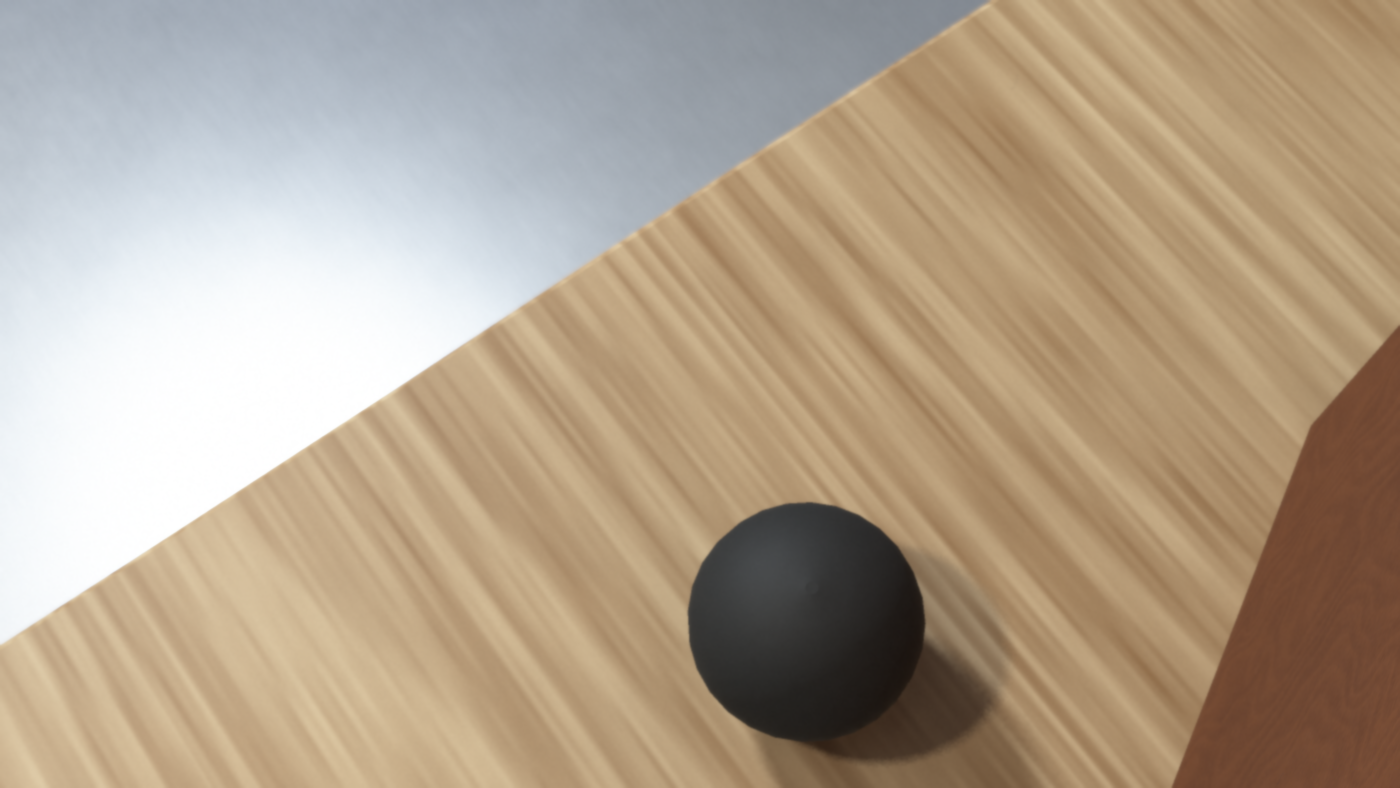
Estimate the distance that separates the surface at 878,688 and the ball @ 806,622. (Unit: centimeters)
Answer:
A straight line from the surface at 878,688 to the ball @ 806,622 would be 1.9 centimetres long.
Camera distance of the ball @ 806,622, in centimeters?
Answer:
The ball @ 806,622 appears at a camera distance of 28.5 centimetres.
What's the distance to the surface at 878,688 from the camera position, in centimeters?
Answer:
The distance from the camera to the surface at 878,688 is 29.1 centimetres.
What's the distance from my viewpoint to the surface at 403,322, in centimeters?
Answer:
The distance from the camera to the surface at 403,322 comes out to 113.9 centimetres.
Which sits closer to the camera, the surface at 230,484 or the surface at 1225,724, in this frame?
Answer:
Of the surface at 230,484 and the surface at 1225,724, the shallower in depth is the surface at 1225,724.
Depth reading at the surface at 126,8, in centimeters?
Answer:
From the look of it, the surface at 126,8 is 123.9 centimetres from the camera.
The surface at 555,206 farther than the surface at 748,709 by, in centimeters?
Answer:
Subtracting the depth of the surface at 748,709 from that of the surface at 555,206 gives 87.9 centimetres.
